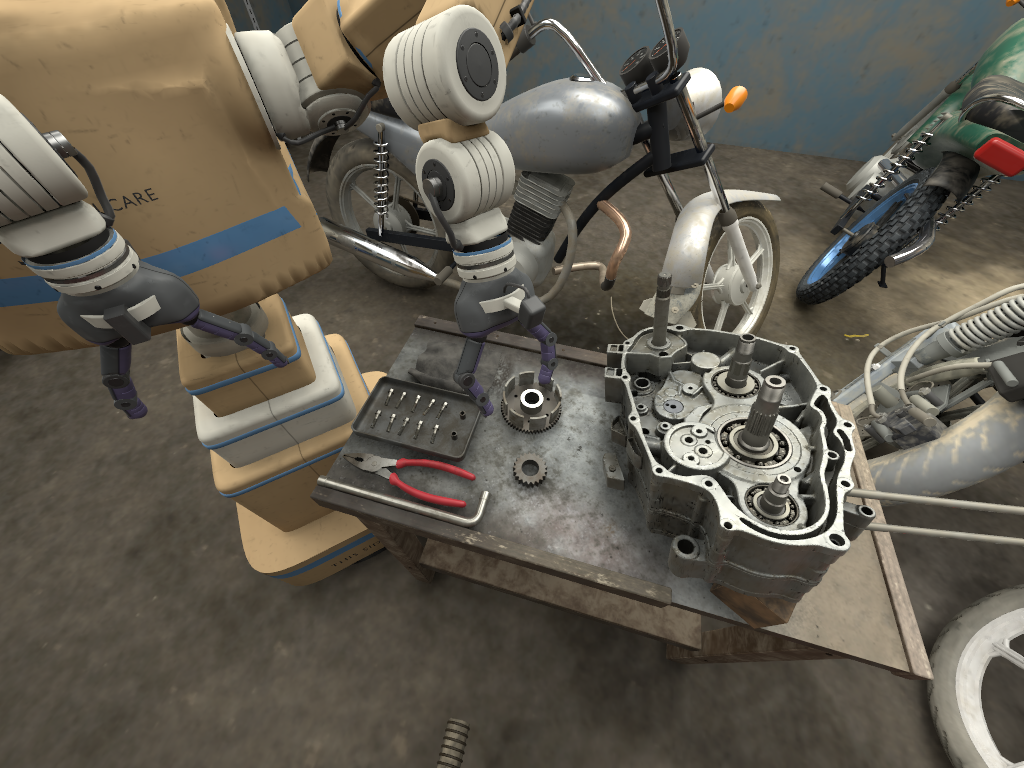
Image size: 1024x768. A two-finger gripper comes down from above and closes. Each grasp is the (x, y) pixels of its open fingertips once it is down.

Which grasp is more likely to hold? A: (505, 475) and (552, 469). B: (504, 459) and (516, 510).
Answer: A

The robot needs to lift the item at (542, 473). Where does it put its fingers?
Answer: [[506, 469], [552, 476]]

